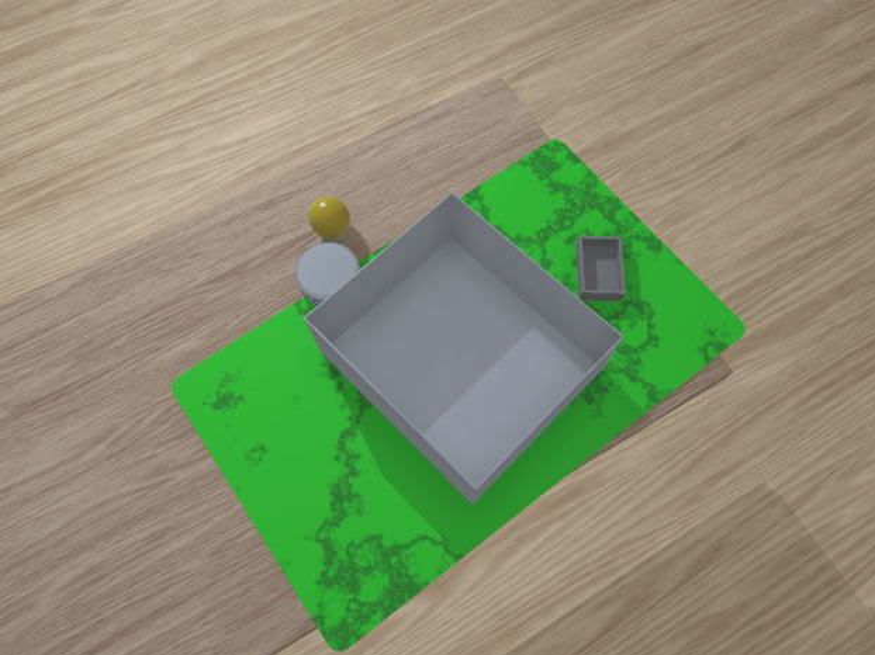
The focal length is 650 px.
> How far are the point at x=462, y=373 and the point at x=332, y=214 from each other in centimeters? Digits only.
27.5
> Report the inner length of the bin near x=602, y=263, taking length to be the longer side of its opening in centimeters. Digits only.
7.8
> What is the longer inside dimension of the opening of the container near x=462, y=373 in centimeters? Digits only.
27.2
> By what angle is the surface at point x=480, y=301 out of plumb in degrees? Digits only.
90
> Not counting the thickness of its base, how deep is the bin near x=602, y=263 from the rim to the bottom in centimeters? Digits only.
2.0
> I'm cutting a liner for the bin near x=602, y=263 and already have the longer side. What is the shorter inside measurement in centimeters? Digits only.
5.0
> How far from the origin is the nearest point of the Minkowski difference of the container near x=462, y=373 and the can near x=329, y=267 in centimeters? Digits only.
2.7
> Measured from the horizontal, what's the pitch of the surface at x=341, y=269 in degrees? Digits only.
0
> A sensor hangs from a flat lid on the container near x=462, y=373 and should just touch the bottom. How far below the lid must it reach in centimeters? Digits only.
10.9
